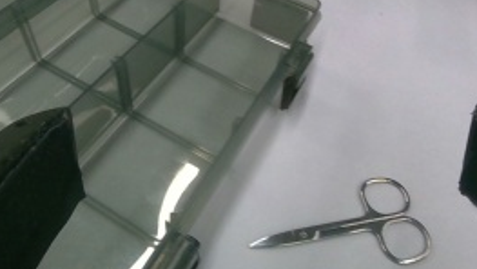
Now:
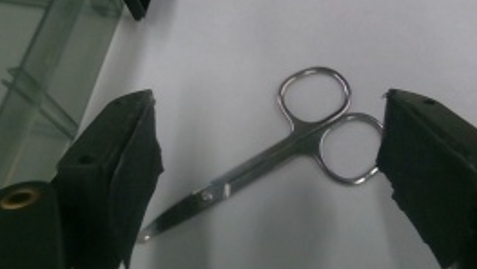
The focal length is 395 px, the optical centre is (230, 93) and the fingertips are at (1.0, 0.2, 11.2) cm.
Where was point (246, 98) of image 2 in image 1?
[341, 182]
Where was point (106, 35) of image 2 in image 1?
[260, 113]
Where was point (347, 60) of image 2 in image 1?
[411, 181]
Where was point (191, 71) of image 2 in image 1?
[307, 153]
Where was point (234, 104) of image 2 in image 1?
[332, 183]
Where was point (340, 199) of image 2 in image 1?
out of view
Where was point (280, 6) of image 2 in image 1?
[373, 131]
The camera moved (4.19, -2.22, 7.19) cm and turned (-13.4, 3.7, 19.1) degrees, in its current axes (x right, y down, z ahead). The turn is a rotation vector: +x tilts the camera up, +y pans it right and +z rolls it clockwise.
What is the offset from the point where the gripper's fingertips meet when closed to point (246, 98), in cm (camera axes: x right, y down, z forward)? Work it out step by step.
In image 1: (341, 182)
Lens distortion: small
Without the rotation = (341, 182) rotated by (13.4, -3.7, -19.1) degrees = (320, 54)
Parallax in x = 320 - 246 = 74 px
Pixels from centre = 320 - 230 = 90 px
Depth = (focal length * move right - pixels from centre * move ahead) / parallax = (395 * 4.19 - 90 * 7.19) / 74 = (1655.05 - 647.1) / 74 = 1007.95 / 74 = 13.6 cm
Right of the camera = (x - centre x) * depth / focal length = (246 - 230) * 13.6 / 395 = 0.6 cm
Down from the camera = (y - centre y) * depth / focal length = (98 - 93) * 13.6 / 395 = 0.2 cm
Offset = (right, down, depth) - fingertips = (0.6, 0.2, 13.6) - (1.0, 0.2, 11.2) = (-0.4, 0.0, 2.4) cm
If I closed now, would that point be between the fingertips? no
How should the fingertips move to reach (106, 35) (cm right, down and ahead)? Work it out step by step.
In image 1: (260, 113)
Lens distortion: small
Without the rotation = (260, 113) rotated by (13.4, -3.7, -19.1) degrees = (225, 15)
Parallax in x = 225 - 106 = 119 px
Pixels from centre = 225 - 230 = -5 px
Depth = (focal length * move right - pixels from centre * move ahead) / parallax = (395 * 4.19 - (-5) * 7.19) / 119 = (1655.05 - (-35.95)) / 119 = 1691 / 119 = 14.2 cm
Right of the camera = (x - centre x) * depth / focal length = (106 - 230) * 14.2 / 395 = -4.5 cm
Down from the camera = (y - centre y) * depth / focal length = (35 - 93) * 14.2 / 395 = -2.1 cm
Offset = (right, down, depth) - fingertips = (-4.5, -2.1, 14.2) - (1.0, 0.2, 11.2) = (-5.5, -2.3, 3.0) cm
If I closed now, would that point be between the fingertips? no
